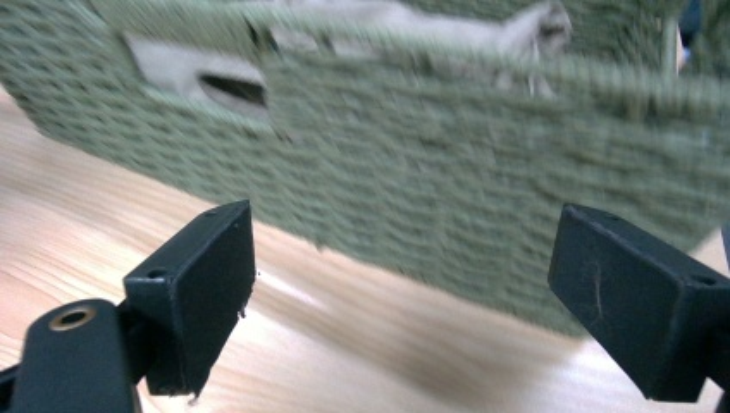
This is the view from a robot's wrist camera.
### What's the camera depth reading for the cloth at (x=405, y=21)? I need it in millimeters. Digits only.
315

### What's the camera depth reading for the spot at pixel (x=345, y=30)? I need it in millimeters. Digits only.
110

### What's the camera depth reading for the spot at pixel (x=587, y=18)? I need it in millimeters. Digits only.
293

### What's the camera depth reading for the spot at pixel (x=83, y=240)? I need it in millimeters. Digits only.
212

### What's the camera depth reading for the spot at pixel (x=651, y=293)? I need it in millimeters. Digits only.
65

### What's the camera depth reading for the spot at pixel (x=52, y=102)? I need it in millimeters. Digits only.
232

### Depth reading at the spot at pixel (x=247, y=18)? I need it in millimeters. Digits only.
122

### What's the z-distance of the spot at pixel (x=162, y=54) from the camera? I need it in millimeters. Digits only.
155

